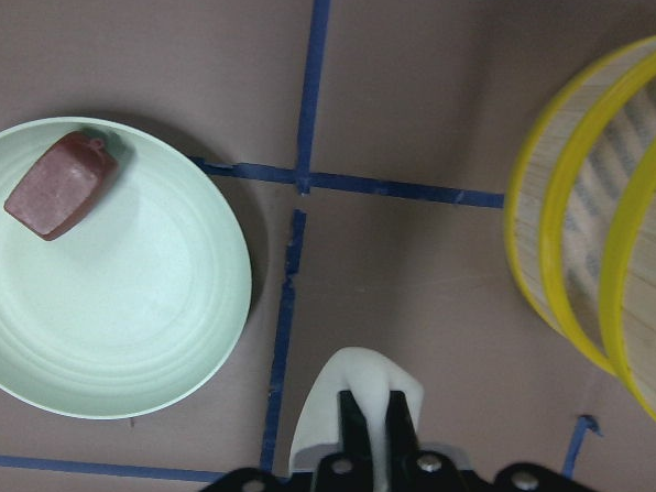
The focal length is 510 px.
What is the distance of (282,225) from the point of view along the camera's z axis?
1.122 ft

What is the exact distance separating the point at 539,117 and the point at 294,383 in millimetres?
249

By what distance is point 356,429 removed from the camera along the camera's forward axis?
0.134 m

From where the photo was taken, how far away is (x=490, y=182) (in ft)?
1.112

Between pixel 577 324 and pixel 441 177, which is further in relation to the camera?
pixel 441 177

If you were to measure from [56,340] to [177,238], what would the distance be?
0.113 metres

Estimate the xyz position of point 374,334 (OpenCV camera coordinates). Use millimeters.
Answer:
(34, 63, 367)

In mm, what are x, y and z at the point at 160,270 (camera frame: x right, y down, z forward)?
(-112, 16, 342)

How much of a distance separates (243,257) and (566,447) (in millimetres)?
296

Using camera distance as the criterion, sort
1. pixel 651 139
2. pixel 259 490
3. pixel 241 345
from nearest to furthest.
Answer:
pixel 259 490 → pixel 651 139 → pixel 241 345

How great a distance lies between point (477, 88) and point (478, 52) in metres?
0.022

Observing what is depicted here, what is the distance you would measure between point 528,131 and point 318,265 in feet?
0.538

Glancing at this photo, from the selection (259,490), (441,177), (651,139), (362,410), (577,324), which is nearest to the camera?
(259,490)

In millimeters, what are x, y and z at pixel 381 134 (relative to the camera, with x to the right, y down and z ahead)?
(34, -71, 327)

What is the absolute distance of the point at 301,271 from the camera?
35.2cm

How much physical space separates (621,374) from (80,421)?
1.174ft

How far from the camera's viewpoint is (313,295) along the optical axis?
0.357 meters

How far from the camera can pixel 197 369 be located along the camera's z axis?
348 mm

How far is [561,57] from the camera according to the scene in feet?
1.042

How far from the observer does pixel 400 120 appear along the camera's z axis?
0.325 metres

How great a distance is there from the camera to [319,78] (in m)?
0.316

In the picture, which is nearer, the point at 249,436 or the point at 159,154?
the point at 159,154

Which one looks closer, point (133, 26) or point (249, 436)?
point (133, 26)
